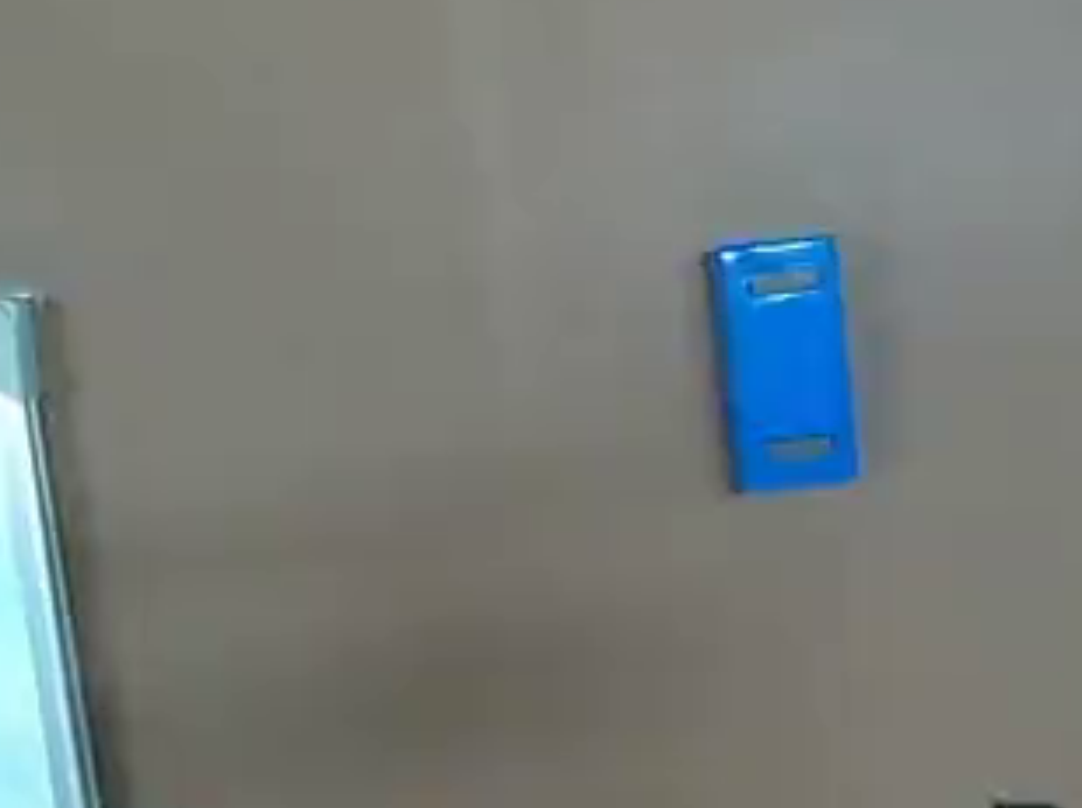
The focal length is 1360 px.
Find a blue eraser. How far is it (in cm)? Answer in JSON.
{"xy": [779, 292], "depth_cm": 58.4}
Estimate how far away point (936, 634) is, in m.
0.624
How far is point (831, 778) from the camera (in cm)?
62.7
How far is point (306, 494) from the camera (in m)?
0.617
